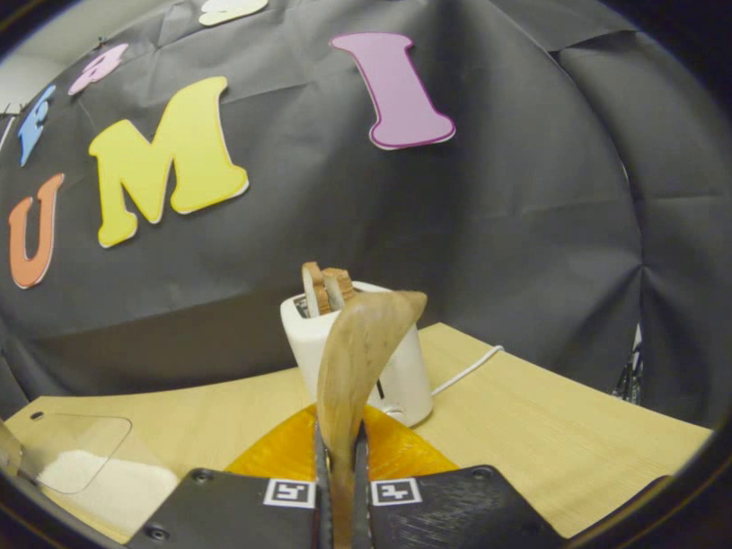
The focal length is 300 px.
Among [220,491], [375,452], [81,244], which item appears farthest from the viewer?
[81,244]

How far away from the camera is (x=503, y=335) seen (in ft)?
1.740

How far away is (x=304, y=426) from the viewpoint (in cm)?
10.6

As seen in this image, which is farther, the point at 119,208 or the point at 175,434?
the point at 119,208

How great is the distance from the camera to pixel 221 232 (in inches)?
17.25

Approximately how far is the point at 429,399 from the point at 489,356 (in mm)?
164

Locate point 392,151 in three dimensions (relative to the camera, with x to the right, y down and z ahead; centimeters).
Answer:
(4.9, -22.9, 44.8)

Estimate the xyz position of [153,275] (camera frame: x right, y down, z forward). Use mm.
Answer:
(-378, -7, 431)

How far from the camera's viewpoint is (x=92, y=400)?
411 mm

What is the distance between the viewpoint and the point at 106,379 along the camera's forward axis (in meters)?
0.439

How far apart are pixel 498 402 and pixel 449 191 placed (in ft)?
1.244

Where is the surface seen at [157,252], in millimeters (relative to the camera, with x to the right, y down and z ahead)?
(-364, -54, 429)

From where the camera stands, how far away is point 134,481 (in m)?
0.156

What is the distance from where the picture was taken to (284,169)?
0.433 m

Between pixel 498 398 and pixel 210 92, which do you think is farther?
pixel 210 92

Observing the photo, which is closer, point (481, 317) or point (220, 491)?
point (220, 491)

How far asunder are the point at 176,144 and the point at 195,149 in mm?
50

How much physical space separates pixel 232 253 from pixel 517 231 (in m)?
0.505

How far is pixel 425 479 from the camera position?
0.066 m

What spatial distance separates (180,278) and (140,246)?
0.115m

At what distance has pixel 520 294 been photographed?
1.688ft

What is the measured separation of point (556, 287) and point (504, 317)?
0.419 feet

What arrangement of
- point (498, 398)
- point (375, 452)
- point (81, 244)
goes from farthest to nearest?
point (81, 244) → point (498, 398) → point (375, 452)
